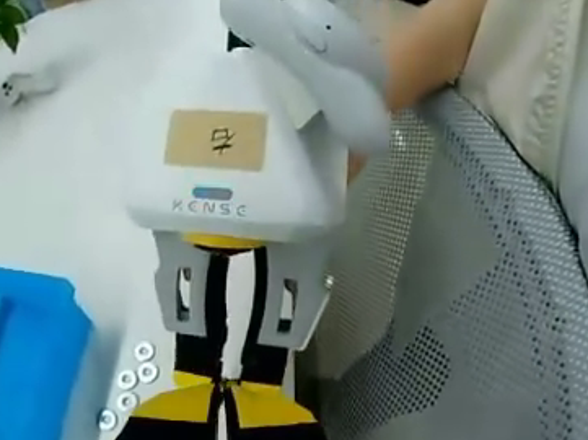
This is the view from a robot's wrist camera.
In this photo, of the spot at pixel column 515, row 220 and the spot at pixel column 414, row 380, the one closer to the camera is the spot at pixel column 515, row 220.
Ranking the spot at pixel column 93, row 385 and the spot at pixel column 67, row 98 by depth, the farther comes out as the spot at pixel column 67, row 98.
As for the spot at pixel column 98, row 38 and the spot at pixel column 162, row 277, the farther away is the spot at pixel column 98, row 38.
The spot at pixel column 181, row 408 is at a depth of 83 mm.
